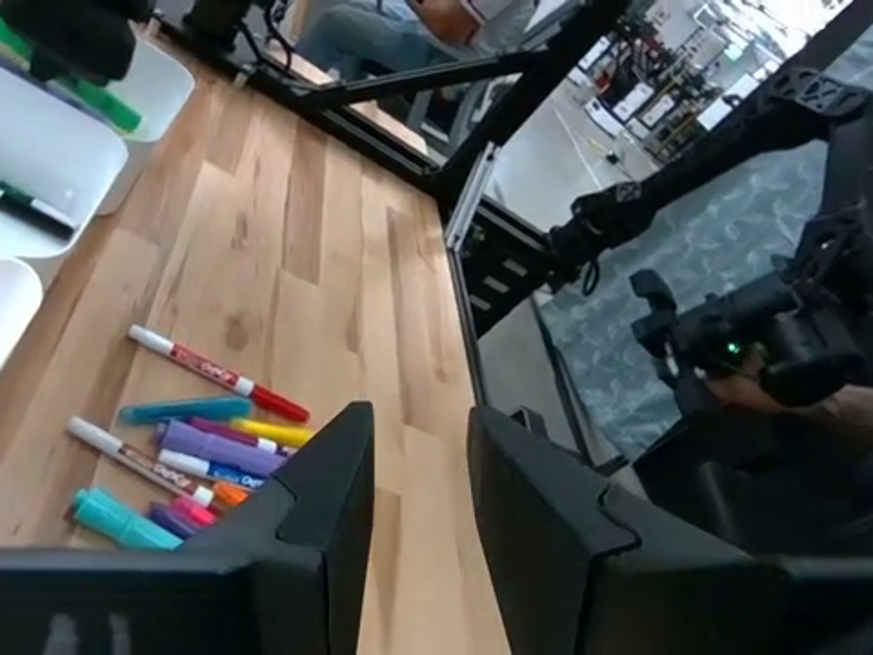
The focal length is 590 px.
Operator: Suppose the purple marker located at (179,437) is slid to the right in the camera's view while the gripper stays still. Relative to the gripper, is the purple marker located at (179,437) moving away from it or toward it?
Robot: Toward it.
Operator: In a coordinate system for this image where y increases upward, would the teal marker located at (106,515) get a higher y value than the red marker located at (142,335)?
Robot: No.
